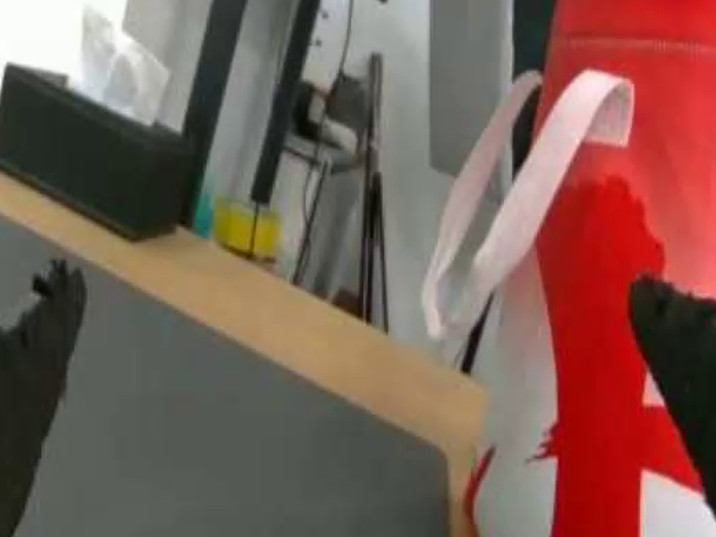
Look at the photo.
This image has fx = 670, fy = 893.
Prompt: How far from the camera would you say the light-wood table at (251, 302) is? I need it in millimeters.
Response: roughly 748 mm

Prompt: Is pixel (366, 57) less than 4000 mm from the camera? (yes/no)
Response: yes

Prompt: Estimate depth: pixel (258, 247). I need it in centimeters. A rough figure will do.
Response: roughly 128 cm

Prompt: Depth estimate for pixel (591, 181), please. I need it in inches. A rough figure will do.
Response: roughly 13 in

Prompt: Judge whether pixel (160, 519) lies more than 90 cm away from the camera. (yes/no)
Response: no

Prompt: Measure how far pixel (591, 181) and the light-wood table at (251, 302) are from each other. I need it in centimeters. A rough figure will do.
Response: roughly 48 cm

